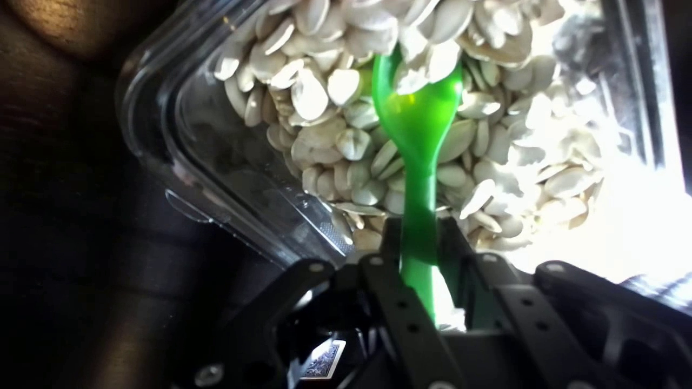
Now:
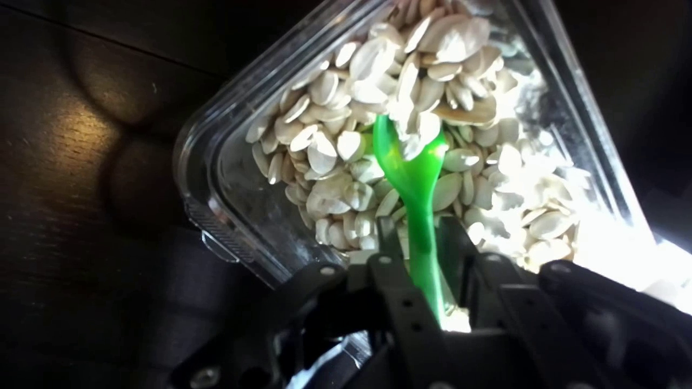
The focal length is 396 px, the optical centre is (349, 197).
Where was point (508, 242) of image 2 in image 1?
[519, 200]
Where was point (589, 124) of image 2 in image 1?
[649, 76]
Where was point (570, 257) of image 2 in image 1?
[583, 216]
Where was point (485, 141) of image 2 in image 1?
[513, 85]
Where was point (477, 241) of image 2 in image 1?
[484, 200]
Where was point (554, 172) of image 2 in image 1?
[587, 124]
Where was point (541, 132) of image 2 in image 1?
[584, 79]
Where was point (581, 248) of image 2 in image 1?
[598, 207]
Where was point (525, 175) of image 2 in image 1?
[552, 128]
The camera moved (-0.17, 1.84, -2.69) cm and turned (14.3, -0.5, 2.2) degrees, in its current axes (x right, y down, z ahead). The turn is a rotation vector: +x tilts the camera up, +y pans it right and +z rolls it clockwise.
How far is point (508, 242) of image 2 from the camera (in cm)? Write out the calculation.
Match in image 1: (519, 200)
Lens distortion: small
With the camera's turn undone = (519, 200) rotated by (-14.3, 0.5, -2.2) degrees = (531, 294)
Shift in y = 294 - 242 = 52 px
Pixels from centre = 294 - 197 = 97 px
Depth = (focal length * move down - pixels from centre * move ahead) / shift = (396 * 1.84 - 97 * (-2.69)) / 52 = (728.64 - (-260.93)) / 52 = 989.57 / 52 = 19.0 cm
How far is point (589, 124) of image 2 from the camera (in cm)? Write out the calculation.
Match in image 1: (649, 76)
Lens distortion: small
With the camera's turn undone = (649, 76) rotated by (-14.3, 0.5, -2.2) degrees = (638, 167)
Shift in x = 638 - 589 = 49 px
Pixels from centre = 638 - 349 = 289 px
Depth = (focal length * move right - pixels from centre * move ahead) / shift = (396 * (-0.17) - 289 * (-2.69)) / 49 = (-67.32 - (-777.41)) / 49 = 710.09 / 49 = 14.5 cm
